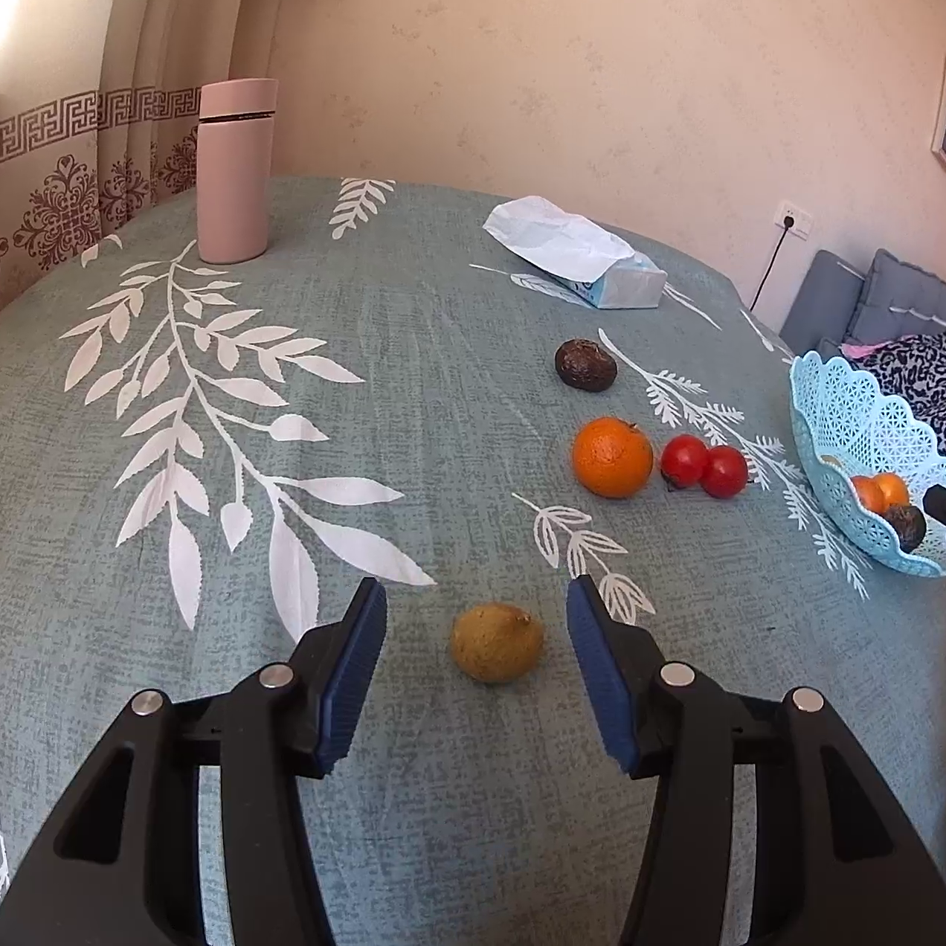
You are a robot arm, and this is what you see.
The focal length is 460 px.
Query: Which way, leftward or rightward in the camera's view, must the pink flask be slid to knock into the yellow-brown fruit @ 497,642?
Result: Rightward.
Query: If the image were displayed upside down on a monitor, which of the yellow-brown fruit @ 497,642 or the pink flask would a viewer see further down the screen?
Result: The pink flask.
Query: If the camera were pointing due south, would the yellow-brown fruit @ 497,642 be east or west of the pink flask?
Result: West.
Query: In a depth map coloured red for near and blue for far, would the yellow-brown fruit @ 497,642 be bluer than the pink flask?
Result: No.
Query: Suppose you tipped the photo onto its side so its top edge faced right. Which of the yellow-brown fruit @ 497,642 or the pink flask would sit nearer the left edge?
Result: The yellow-brown fruit.
